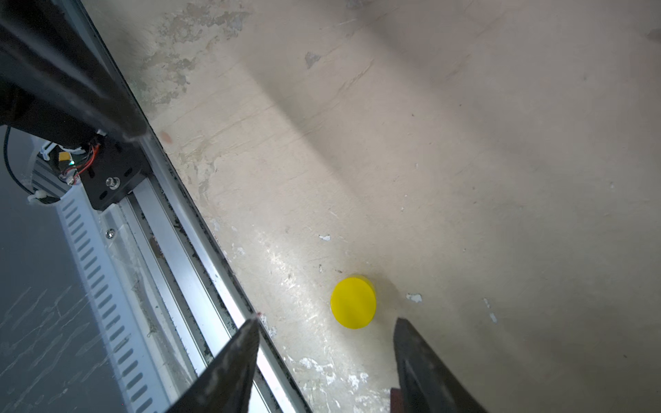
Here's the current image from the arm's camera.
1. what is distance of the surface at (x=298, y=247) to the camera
200 mm
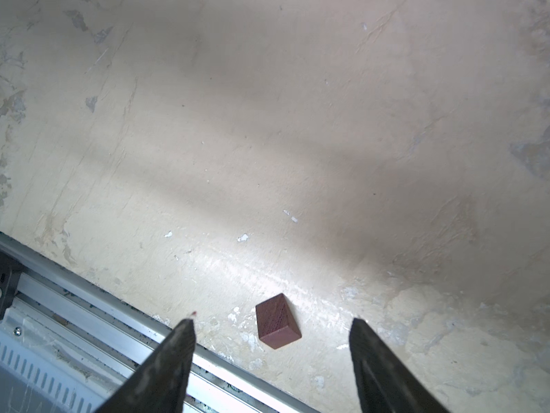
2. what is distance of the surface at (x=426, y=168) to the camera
192 mm
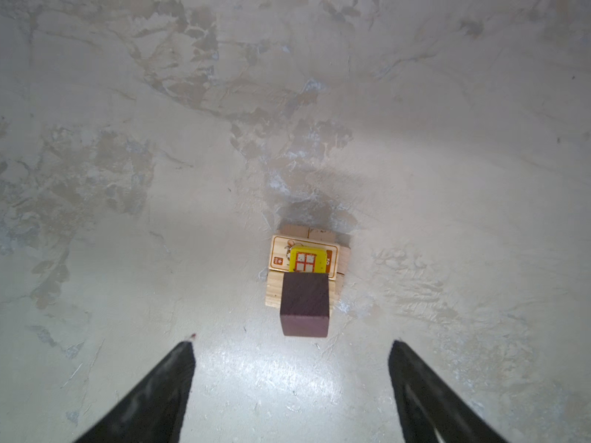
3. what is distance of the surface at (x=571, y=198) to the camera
241 mm
